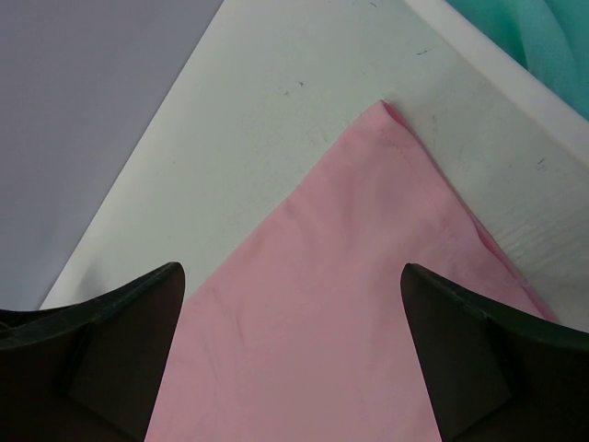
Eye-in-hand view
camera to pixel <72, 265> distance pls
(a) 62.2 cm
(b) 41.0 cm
(a)
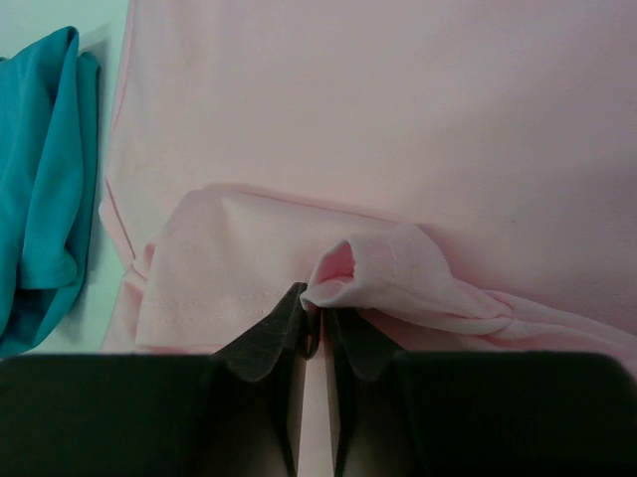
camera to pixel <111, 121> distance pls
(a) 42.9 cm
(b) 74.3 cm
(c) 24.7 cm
(c)
